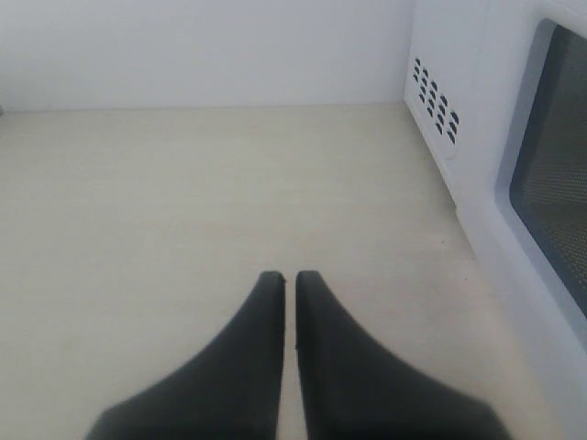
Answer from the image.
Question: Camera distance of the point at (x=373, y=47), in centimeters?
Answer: 58.6

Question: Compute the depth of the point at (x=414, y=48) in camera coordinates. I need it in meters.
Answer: 0.561

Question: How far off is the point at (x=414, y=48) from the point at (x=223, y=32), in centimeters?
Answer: 24.0

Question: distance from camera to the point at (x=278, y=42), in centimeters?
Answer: 58.3

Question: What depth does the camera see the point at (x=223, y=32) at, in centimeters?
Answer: 57.6

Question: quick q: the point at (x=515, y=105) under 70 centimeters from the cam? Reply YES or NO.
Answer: YES.

